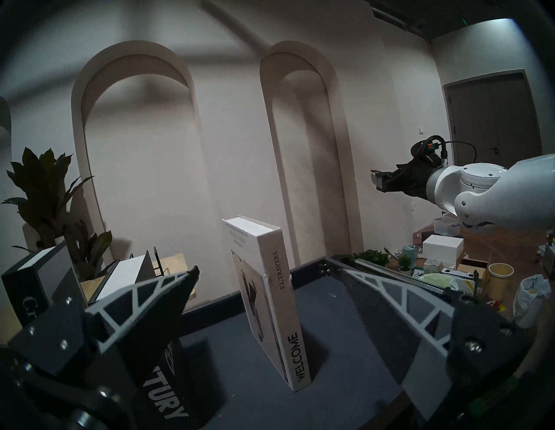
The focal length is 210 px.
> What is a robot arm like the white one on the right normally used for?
Picking up and moving things
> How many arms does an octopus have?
An octopus has eight arms.
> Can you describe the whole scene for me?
A gripper's two dark fingers frame a dark surface with a white, book-like box standing upright between them. Behind it is a pale wall with arched recesses, and a leafy plant is on the left. On the right there is a white robot arm above a cluttered area with boxes and other items.
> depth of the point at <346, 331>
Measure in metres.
0.37
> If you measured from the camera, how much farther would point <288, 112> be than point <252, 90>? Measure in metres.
0.34
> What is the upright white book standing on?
It is standing on a dark, flat surface.
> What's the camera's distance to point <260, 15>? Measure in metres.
1.44
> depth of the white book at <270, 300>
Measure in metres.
0.24
